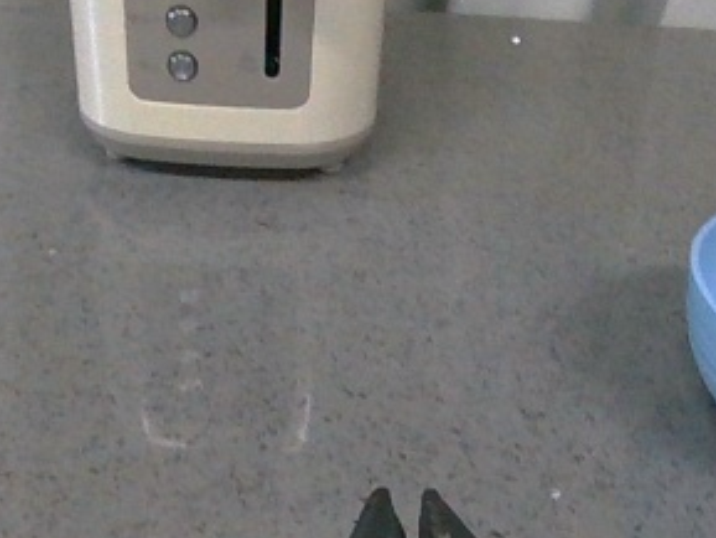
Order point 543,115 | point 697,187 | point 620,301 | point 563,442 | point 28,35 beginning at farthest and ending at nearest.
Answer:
1. point 28,35
2. point 543,115
3. point 697,187
4. point 620,301
5. point 563,442

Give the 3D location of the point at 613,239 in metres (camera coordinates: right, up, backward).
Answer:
(0.120, 0.014, -0.478)

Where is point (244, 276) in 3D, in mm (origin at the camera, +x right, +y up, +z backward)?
(-50, -3, -426)

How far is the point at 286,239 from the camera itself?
45.6 centimetres

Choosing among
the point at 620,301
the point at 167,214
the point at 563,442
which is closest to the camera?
the point at 563,442

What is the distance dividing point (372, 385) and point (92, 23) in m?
0.216

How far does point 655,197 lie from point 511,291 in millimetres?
133

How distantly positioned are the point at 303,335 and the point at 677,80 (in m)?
0.388

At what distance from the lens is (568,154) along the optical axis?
21.83 inches

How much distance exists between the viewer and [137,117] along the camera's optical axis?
468mm

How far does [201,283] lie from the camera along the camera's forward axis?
418mm

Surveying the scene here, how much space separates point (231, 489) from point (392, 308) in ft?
0.406

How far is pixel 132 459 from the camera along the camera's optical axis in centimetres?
32.4

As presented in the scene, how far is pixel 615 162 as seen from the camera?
0.552 meters

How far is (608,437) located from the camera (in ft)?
1.158

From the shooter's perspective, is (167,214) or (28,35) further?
(28,35)

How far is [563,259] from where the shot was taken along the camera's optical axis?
45.8 cm

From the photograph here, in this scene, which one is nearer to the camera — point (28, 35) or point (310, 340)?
point (310, 340)

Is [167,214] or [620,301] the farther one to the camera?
[167,214]

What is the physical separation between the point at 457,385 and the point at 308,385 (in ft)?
0.183

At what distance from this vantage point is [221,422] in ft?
1.129

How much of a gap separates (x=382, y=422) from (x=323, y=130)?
0.575 feet

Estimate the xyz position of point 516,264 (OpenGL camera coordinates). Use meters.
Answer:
(0.071, 0.002, -0.451)
